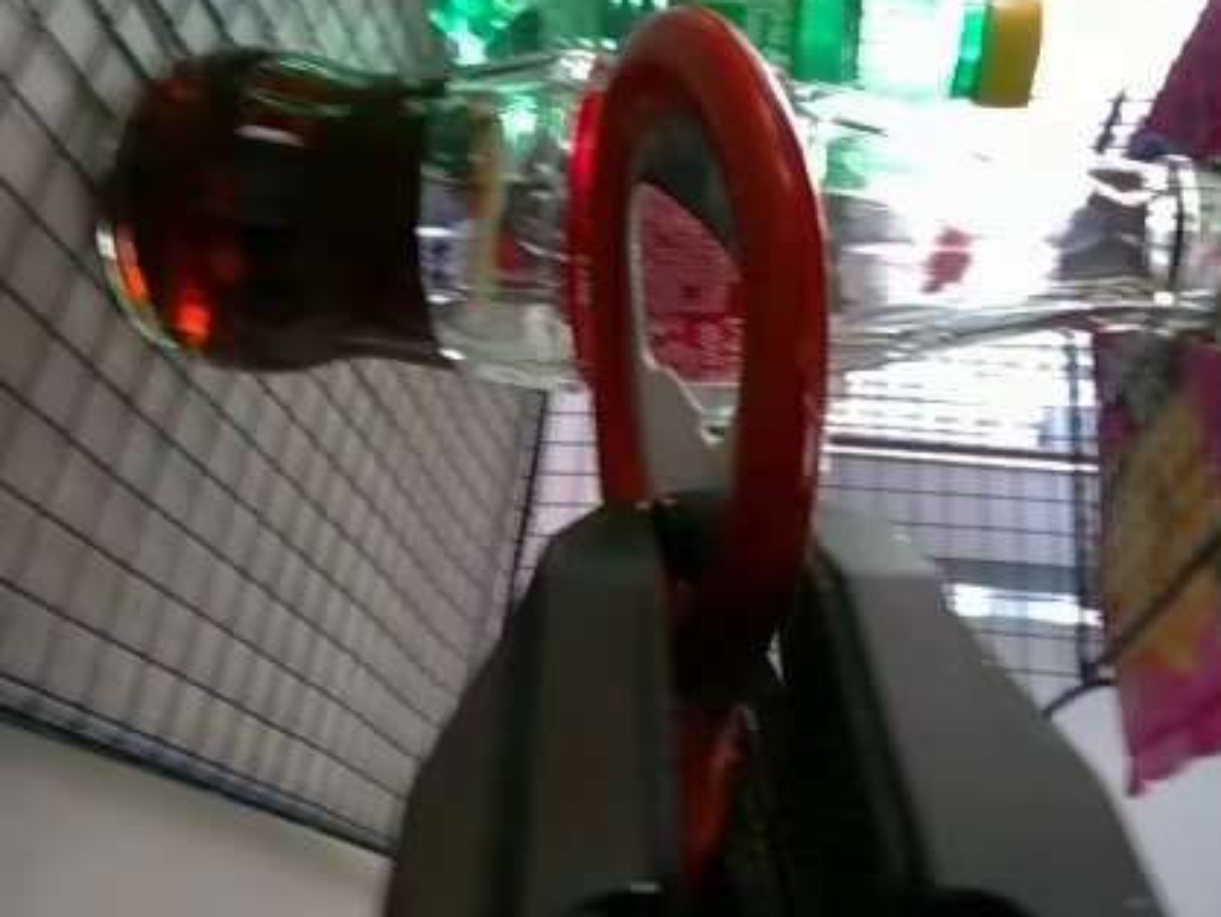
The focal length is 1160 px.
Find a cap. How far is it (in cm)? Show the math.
Pixel: (1000, 42)
Edge pixels: (959, 42), (1039, 58)
Size in the image = sqrt((1039 - 959)**2 + (58 - 42)**2) = 82 px
True size ~ 2.0 cm
Depth = focal length * true size / size in the image = 1160 * 2.0 / 82 = 28.3 cm
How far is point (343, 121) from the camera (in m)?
0.175
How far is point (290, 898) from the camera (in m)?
0.267
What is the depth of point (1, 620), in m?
0.168
